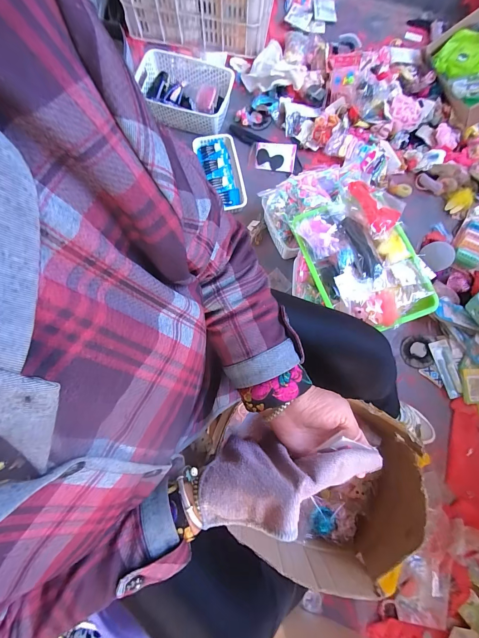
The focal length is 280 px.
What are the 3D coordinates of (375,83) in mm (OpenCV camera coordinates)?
(432, -746, 901)

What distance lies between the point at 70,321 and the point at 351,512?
73.7 centimetres

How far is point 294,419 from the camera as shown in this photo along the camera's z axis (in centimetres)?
31.5

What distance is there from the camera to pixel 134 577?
0.263 m

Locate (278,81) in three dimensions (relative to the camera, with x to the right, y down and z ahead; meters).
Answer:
(0.126, -0.771, 0.922)

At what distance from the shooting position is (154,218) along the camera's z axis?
0.557 feet

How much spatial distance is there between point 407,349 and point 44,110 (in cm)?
92.3

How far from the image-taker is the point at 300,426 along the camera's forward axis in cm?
31.8

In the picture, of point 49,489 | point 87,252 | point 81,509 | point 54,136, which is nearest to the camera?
point 54,136

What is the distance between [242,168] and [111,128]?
93.5cm

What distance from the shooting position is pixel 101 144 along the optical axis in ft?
0.448

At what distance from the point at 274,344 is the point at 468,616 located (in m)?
0.961

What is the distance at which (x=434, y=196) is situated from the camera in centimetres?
92.3

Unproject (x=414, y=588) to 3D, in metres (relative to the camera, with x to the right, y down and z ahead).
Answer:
(0.433, 0.666, 0.702)

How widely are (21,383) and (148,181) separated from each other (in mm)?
120

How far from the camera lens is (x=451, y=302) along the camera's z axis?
822mm

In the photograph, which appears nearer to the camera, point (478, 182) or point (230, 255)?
point (230, 255)

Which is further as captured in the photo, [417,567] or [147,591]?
[417,567]

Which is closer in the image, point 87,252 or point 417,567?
point 87,252

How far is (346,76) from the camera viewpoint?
902mm

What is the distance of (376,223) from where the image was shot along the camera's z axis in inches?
24.61

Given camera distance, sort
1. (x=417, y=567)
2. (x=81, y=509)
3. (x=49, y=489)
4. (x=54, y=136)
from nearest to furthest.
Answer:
(x=54, y=136) → (x=49, y=489) → (x=81, y=509) → (x=417, y=567)

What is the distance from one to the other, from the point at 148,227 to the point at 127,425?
14.4 centimetres
